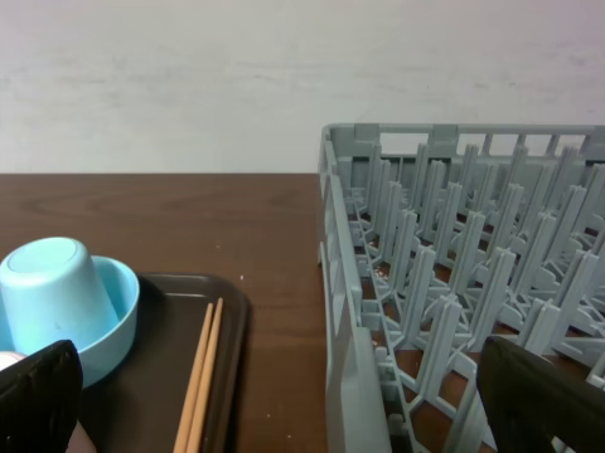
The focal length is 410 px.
Which one is less deep in the scene, pixel x=570, y=58 or pixel x=101, y=398? Use a full sentence. Answer: Between pixel x=570, y=58 and pixel x=101, y=398, the one closer to the camera is pixel x=101, y=398.
How far is pixel x=112, y=190 from me, looking through this camera? No need to be exact. Use a full sentence. Answer: Pixel x=112, y=190 is at a depth of 0.56 m.
So which is further, pixel x=242, y=113 or pixel x=386, y=330? Use a full sentence. Answer: Between pixel x=242, y=113 and pixel x=386, y=330, the object deeper in the scene is pixel x=242, y=113.
How far away does pixel x=470, y=97 sit from the point where this was shot? No need to be exact. Use a full sentence. Answer: In camera coordinates, pixel x=470, y=97 has a depth of 0.58 m.
What's the depth of pixel x=86, y=166 in this frame? No need to be exact. Use a full sentence. Answer: Looking through the camera, pixel x=86, y=166 is about 0.61 m away.
